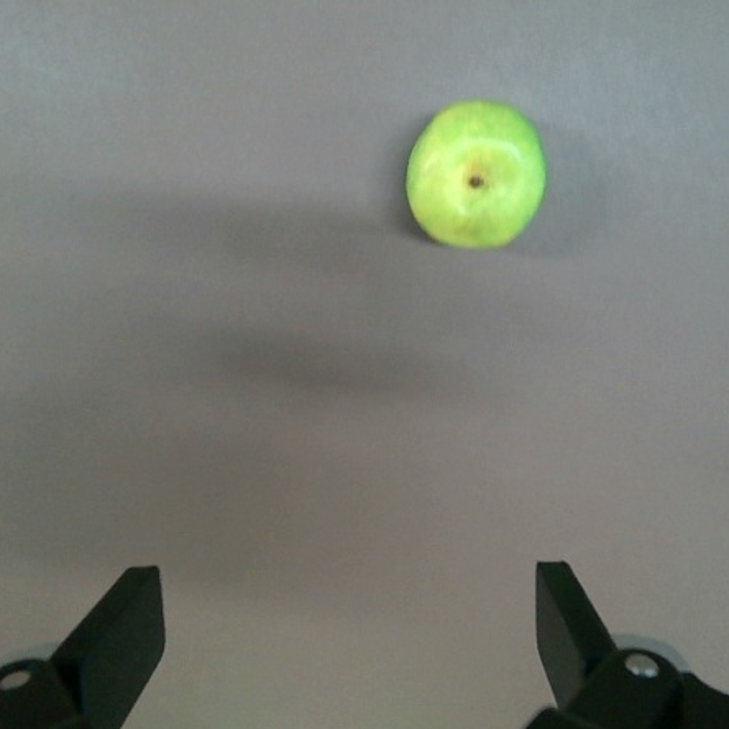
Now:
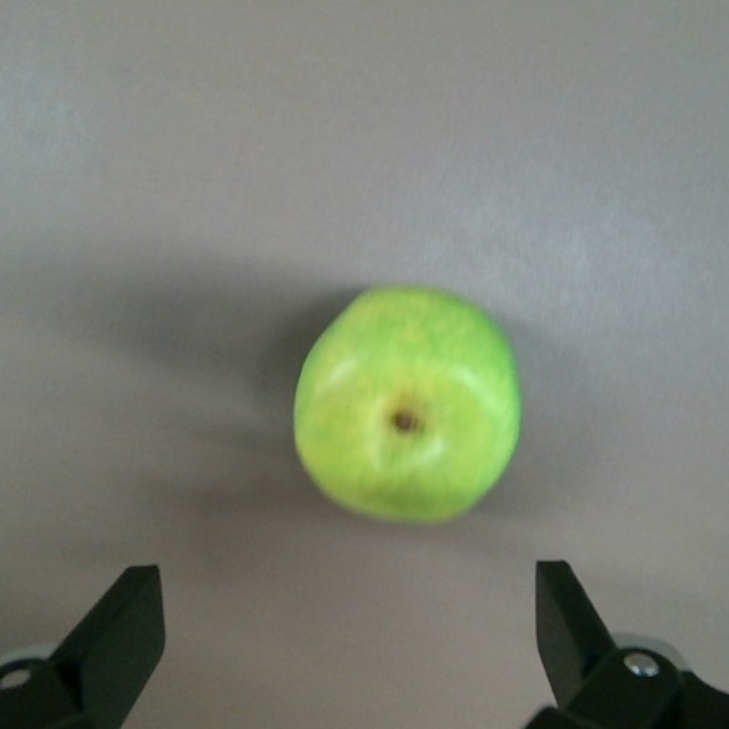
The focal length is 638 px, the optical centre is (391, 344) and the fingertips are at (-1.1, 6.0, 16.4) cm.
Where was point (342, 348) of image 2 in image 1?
[435, 139]
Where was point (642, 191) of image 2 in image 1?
[623, 15]
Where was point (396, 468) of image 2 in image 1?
[473, 211]
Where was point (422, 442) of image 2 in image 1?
[488, 192]
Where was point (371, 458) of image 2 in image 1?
[458, 206]
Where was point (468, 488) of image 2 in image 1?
[518, 217]
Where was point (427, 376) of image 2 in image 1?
[487, 149]
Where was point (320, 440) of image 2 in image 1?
[427, 199]
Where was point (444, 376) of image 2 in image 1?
[496, 148]
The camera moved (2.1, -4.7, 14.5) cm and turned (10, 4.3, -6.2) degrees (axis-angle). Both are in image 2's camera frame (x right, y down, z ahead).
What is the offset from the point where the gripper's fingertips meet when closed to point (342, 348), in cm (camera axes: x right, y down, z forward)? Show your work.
Same point in image 1: (435, 139)
Lens distortion: small
With the camera's turn undone = (435, 139) rotated by (-10, -4.3, 6.2) degrees = (401, 260)
Disparity in y = 260 - 348 = -88 px
Pixels from centre = 260 - 344 = -84 px
Depth = (focal length * move down - pixels from centre * move ahead) / disparity = (638 * (-4.7) - (-84) * 14.5) / (-88) = (-2998.6 - (-1218)) / (-88) = -1780.6 / (-88) = 20.2 cm
Right of the camera = (x - centre x) * depth / focal length = (342 - 391) * 20.2 / 638 = -1.6 cm
Down from the camera = (y - centre y) * depth / focal length = (348 - 344) * 20.2 / 638 = 0.1 cm
Offset = (right, down, depth) - fingertips = (-1.6, 0.1, 20.2) - (-1.1, 6.0, 16.4) = (-0.5, -5.9, 3.8) cm
Would the fingertips close on that exact spot? no
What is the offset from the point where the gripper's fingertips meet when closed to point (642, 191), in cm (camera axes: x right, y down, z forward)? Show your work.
Same point in image 1: (623, 15)
Lens distortion: small
With the camera's turn undone = (623, 15) rotated by (-10, -4.3, 6.2) degrees = (582, 173)
Disparity in x = 582 - 642 = -60 px
Pixels from centre = 582 - 391 = 191 px
Depth = (focal length * move right - pixels from centre * move ahead) / disparity = (638 * 2.1 - 191 * 14.5) / (-60) = (1339.8 - 2769.5) / (-60) = -1429.7 / (-60) = 23.8 cm
Right of the camera ~ 9.5 cm
Down from the camera ~ -5.8 cm
Offset = (right, down, depth) - fingertips = (9.5, -5.8, 23.8) - (-1.1, 6.0, 16.4) = (10.6, -11.8, 7.4) cm
Would the fingertips close on that exact spot? no
